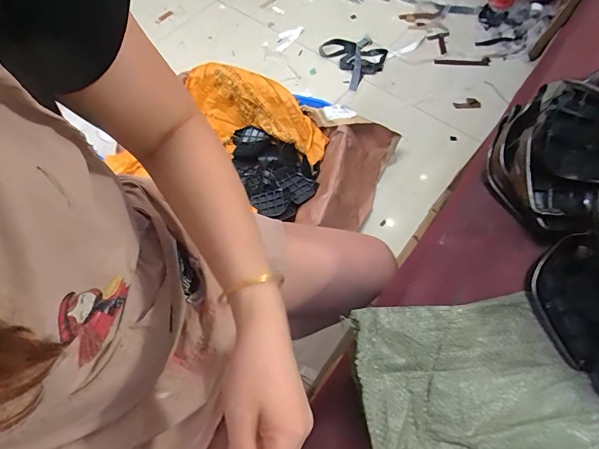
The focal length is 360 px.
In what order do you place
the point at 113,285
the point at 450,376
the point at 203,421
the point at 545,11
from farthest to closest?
the point at 545,11, the point at 203,421, the point at 450,376, the point at 113,285

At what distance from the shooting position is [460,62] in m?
1.448

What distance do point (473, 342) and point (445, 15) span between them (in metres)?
1.631

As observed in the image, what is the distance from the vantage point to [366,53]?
144.8 centimetres

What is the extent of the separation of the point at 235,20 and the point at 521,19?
1.200 meters

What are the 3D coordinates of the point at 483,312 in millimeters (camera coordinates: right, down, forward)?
(180, 86, 350)

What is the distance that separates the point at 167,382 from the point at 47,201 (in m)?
0.316

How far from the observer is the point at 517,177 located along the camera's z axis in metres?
0.376

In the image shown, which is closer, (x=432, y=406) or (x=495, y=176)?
(x=432, y=406)

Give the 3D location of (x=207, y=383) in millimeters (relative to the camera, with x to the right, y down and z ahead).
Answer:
(-115, 198, 445)

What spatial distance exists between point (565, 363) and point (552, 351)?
14 mm

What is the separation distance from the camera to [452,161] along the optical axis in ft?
4.127

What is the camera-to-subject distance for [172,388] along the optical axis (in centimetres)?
43.8

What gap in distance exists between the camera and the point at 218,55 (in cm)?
153.6

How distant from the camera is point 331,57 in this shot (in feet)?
4.778

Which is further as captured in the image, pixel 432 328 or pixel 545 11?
pixel 545 11

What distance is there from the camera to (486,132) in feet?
4.262

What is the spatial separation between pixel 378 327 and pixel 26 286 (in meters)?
0.263

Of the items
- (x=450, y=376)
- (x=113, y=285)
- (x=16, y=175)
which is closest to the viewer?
(x=16, y=175)

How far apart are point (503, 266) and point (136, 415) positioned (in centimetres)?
42.9

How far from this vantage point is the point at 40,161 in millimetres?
199

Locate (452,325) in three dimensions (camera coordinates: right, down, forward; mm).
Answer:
(145, 95, 339)

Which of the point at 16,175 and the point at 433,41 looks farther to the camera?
the point at 433,41
